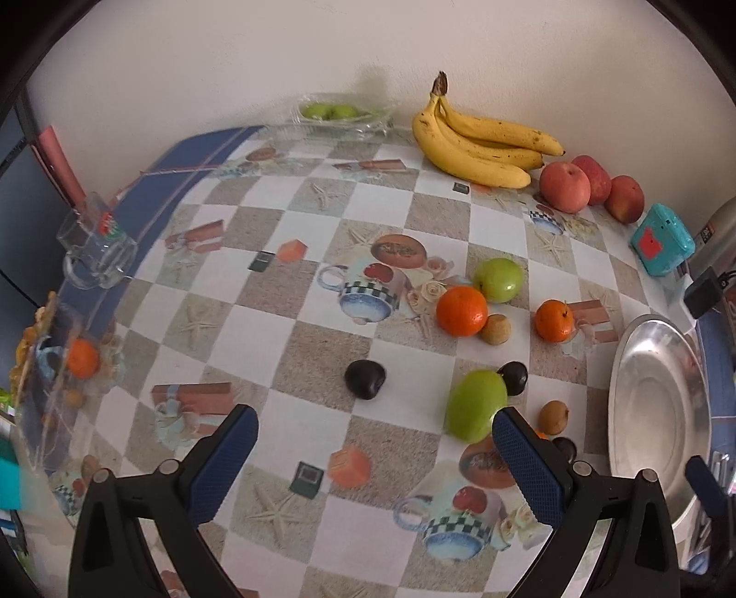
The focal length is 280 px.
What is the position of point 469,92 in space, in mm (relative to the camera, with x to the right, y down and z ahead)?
(148, -357, 307)

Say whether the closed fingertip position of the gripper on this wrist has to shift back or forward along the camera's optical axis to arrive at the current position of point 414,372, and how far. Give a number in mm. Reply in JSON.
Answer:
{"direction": "forward", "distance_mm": 80}

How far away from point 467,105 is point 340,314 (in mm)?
391

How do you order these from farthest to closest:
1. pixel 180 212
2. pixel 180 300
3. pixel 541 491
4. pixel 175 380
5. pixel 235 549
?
pixel 180 212 > pixel 180 300 > pixel 175 380 > pixel 235 549 > pixel 541 491

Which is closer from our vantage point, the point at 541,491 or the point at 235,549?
the point at 541,491

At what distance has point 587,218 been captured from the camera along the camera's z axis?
0.972ft

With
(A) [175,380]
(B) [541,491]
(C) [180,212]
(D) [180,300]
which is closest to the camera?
(B) [541,491]

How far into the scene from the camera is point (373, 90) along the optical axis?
345 mm

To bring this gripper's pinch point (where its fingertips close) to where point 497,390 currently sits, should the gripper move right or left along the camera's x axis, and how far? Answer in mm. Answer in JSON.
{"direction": "right", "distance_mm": 80}

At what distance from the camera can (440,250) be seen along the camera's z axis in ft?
0.859

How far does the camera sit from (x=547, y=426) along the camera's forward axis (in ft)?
0.561

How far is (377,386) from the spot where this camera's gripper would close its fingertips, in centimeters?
6.2

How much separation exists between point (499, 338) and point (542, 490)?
15.3 centimetres

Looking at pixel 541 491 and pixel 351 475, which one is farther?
pixel 351 475

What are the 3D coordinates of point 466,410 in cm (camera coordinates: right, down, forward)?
(5.9, 5.5, 16.6)

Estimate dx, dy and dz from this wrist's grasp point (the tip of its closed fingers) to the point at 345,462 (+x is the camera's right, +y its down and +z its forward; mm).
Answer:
(-19, 62, 50)

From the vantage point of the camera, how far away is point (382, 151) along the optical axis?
1.149 feet

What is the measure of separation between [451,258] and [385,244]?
0.065m

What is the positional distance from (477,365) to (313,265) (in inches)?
6.65

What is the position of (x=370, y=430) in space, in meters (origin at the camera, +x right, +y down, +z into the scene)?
(-0.002, 0.076, 0.191)

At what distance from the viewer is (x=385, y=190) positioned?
0.300 metres

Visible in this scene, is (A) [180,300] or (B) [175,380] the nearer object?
(B) [175,380]

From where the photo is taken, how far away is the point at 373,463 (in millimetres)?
180

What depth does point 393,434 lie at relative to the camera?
0.621 feet

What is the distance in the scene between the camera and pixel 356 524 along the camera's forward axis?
159 millimetres

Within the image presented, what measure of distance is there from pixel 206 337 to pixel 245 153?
33.2cm

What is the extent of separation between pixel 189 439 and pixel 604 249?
1.645ft
